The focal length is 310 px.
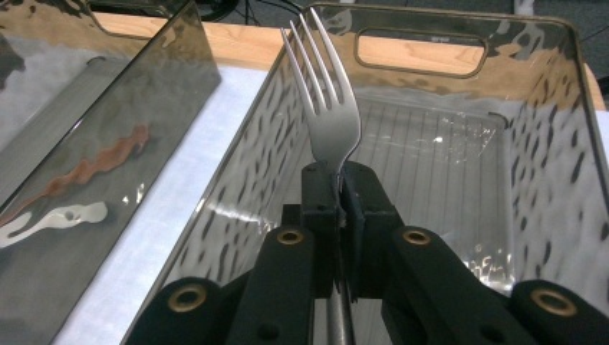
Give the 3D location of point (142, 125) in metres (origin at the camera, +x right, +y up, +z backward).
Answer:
(-0.104, 0.031, -0.202)

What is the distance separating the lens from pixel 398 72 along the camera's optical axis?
0.762 ft

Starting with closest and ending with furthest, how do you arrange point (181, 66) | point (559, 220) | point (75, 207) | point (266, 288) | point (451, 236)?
1. point (266, 288)
2. point (559, 220)
3. point (75, 207)
4. point (451, 236)
5. point (181, 66)

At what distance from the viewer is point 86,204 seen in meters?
0.174

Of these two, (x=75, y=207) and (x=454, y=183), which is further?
(x=454, y=183)

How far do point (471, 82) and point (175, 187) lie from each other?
0.735 feet

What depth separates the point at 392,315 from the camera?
0.071 m

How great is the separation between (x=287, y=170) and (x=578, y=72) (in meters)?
0.168

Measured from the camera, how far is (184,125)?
0.806 feet

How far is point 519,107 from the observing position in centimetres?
21.4

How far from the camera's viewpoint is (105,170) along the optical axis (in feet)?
0.595

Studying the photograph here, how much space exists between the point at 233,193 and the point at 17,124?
24.4 cm

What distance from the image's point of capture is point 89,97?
0.285 m

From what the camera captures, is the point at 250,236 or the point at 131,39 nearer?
the point at 250,236

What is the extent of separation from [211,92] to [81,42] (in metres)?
0.148

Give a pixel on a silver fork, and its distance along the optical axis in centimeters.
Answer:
(326, 108), 10.2 centimeters

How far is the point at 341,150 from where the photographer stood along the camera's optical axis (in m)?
0.100

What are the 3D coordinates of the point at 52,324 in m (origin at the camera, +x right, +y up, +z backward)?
(-0.137, -0.083, -0.169)
